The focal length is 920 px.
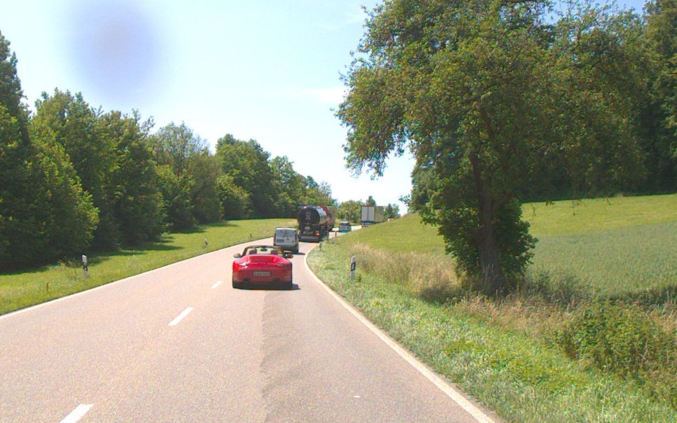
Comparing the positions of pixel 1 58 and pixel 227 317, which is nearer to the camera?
pixel 227 317

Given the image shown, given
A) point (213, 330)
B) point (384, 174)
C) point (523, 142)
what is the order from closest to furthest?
point (213, 330) → point (523, 142) → point (384, 174)

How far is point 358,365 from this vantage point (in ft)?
36.6

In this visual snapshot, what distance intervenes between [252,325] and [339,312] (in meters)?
3.42

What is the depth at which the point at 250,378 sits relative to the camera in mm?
10049

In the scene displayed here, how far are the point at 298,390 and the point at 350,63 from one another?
995 inches

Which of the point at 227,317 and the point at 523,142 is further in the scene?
the point at 523,142

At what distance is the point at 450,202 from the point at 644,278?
8138 millimetres

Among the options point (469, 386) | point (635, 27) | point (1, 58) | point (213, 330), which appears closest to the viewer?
point (469, 386)

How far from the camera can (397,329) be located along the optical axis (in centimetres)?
1458

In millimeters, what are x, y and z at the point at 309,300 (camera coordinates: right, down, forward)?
(-720, 2108, 22787)

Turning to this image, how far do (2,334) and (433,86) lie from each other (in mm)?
15022

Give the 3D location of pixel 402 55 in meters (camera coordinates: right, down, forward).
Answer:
(2.07, -4.89, 30.43)

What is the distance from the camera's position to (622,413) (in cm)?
758

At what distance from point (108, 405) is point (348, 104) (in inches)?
861

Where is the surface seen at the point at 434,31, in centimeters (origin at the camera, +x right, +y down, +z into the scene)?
(287, -515, 2784)

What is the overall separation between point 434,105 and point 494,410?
60.4 ft

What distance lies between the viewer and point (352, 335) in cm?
1447

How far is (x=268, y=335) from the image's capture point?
47.3 ft

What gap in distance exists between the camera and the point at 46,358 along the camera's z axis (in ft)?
37.9

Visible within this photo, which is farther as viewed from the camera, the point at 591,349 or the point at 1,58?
the point at 1,58

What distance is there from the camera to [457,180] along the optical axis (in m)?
29.9

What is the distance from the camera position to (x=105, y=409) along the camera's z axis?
823 centimetres
